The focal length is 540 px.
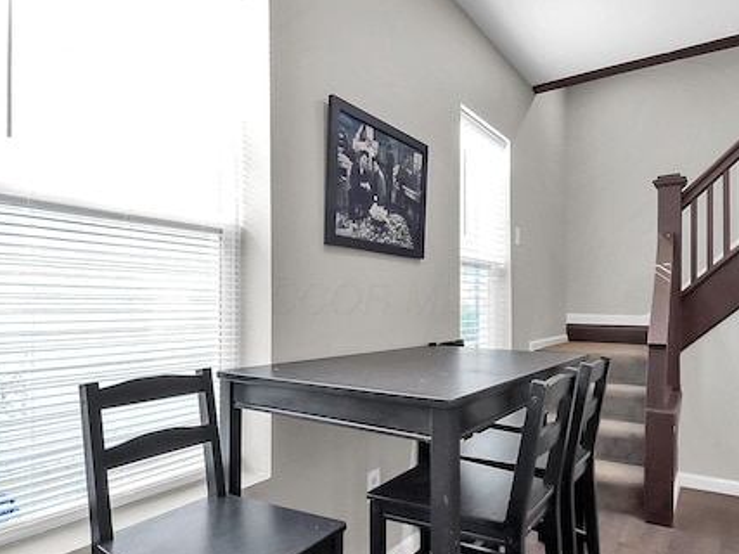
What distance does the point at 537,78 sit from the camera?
3791mm

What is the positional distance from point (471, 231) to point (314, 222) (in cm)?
150

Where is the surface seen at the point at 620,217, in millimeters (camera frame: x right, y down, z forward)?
(2138, -504, 4613)

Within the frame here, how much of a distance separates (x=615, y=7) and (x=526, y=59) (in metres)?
0.68

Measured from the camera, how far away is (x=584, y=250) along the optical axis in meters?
4.76

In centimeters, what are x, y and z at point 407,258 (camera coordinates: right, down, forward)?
(18, -8, 247)

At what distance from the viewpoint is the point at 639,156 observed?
455cm

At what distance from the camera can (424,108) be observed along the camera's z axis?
2630 mm

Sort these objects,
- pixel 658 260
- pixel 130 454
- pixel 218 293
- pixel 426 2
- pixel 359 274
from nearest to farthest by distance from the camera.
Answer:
1. pixel 130 454
2. pixel 218 293
3. pixel 359 274
4. pixel 426 2
5. pixel 658 260

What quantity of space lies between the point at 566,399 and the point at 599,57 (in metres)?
2.80

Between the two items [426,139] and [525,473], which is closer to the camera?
[525,473]

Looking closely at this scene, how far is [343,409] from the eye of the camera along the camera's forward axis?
1314 mm

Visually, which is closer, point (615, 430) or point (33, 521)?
point (33, 521)

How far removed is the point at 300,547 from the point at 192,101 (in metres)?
1.32

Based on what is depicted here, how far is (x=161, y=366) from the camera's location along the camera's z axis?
62.5 inches

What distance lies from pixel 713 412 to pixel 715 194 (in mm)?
1681

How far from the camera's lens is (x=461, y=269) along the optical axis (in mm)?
3032

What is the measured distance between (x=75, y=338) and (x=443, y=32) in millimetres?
2277

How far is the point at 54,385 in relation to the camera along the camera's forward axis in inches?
51.9

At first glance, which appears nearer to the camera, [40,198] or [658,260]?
[40,198]

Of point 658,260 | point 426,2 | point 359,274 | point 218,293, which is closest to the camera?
point 218,293

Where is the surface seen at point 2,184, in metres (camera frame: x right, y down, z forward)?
(-0.82, -0.21, 1.24)

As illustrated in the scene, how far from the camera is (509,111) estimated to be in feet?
11.7
